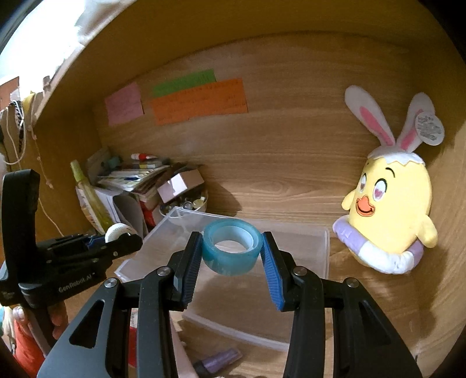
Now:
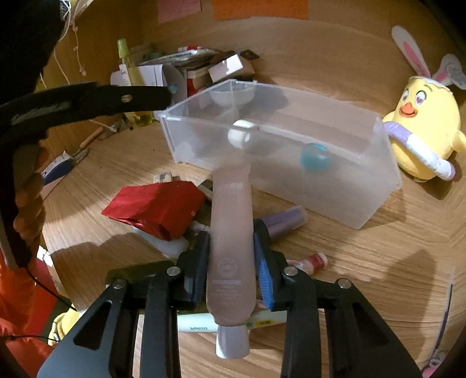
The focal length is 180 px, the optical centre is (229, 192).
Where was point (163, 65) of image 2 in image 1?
[113, 196]
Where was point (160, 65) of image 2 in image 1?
[111, 196]
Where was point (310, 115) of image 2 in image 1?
hidden
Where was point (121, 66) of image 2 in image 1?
[79, 190]
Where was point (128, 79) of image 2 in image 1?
[88, 203]
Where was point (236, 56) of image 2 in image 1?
[179, 175]
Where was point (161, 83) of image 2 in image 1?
[116, 213]
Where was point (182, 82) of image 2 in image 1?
[135, 206]
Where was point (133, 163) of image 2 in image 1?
hidden
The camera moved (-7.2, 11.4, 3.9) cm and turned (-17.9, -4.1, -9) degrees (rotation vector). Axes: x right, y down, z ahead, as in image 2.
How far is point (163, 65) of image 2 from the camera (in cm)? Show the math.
Same point in image 1: (113, 196)
Lens distortion: too large to triangulate
Estimated depth: about 24.8 cm
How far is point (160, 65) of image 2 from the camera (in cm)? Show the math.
Same point in image 1: (111, 196)
Lens distortion: too large to triangulate
Estimated depth: about 24.5 cm
